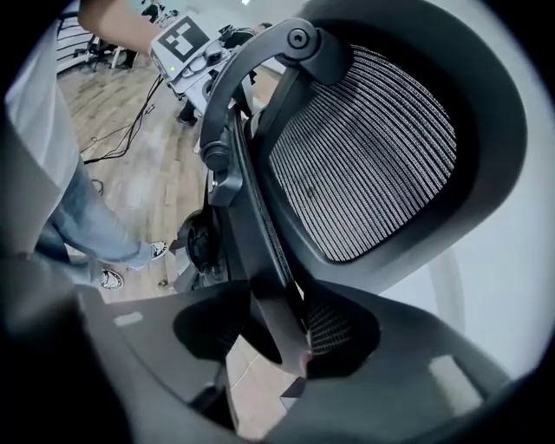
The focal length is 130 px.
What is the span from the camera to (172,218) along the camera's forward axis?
2.951ft

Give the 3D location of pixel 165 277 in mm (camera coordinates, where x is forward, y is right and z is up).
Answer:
(686, -765, -395)

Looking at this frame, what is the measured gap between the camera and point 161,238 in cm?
77.9

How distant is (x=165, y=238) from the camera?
0.799m

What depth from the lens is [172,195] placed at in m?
0.974

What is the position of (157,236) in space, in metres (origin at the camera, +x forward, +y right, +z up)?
(0.758, -0.881, -0.127)

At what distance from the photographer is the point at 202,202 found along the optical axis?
1.188 meters

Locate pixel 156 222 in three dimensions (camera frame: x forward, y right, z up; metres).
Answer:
(0.791, -0.925, -0.026)

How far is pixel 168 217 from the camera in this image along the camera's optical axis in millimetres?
882

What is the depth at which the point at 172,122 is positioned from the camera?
4.134ft

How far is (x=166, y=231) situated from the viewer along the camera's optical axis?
830 mm

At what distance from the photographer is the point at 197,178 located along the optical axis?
1260 millimetres
